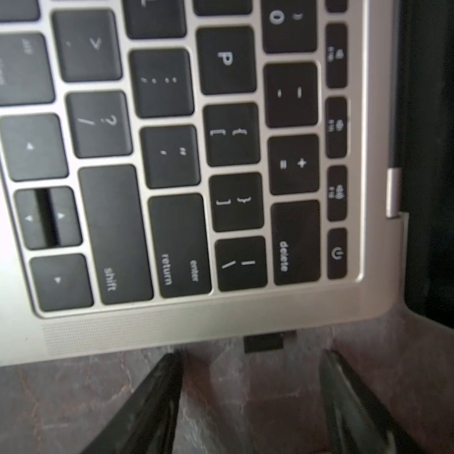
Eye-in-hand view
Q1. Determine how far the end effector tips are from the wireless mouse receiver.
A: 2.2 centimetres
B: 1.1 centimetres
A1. B

